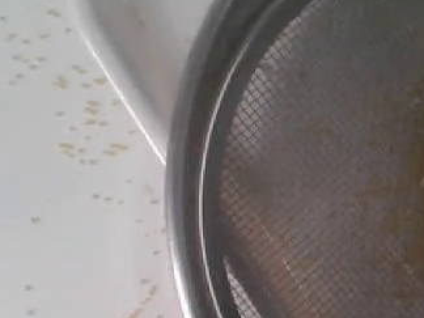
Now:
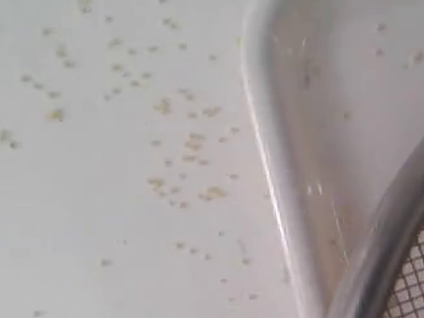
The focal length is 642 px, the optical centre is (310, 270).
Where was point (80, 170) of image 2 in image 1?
[0, 147]
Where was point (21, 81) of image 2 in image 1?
out of view
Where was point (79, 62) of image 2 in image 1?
out of view
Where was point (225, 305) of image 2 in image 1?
[142, 240]
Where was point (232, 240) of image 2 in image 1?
[138, 185]
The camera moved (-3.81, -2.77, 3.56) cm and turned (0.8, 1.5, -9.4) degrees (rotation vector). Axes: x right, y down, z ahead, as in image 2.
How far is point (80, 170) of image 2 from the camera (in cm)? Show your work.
Match in image 1: (0, 147)
Lens distortion: small
Without the rotation = (0, 147) rotated by (-0.8, -1.5, 9.4) degrees = (4, 104)
Parallax in x = 4 - 80 = -76 px
Pixels from centre = 4 - 310 = -306 px
Depth = (focal length · move right - pixels from centre · move ahead) / parallax = (642 · (-3.81) - (-306) · 3.56) / (-76) = (-2446.02 - (-1089.36)) / (-76) = -1356.66 / (-76) = 17.9 cm
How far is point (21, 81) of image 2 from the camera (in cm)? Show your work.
Match in image 1: out of view, so can't triangulate
Estimated depth ≈ 18.1 cm
